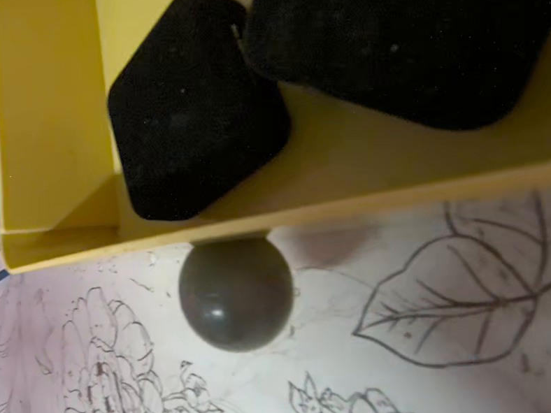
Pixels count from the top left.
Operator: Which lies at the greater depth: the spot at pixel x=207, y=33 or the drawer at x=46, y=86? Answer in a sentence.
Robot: Of the spot at pixel x=207, y=33 and the drawer at x=46, y=86, the more distant from the viewpoint is the drawer at x=46, y=86.
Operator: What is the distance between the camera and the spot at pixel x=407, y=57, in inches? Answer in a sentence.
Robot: The picture puts the spot at pixel x=407, y=57 at a depth of 3.9 inches.
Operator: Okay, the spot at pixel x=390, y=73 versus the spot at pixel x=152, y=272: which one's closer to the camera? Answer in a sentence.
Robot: Of the spot at pixel x=390, y=73 and the spot at pixel x=152, y=272, nearest the camera position is the spot at pixel x=390, y=73.
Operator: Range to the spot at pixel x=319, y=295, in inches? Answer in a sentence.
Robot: The spot at pixel x=319, y=295 has a depth from the camera of 5.7 inches.
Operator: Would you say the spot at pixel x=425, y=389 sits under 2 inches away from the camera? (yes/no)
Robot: no
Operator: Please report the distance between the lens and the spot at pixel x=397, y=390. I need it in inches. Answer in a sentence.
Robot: The camera sees the spot at pixel x=397, y=390 at a depth of 5.1 inches.
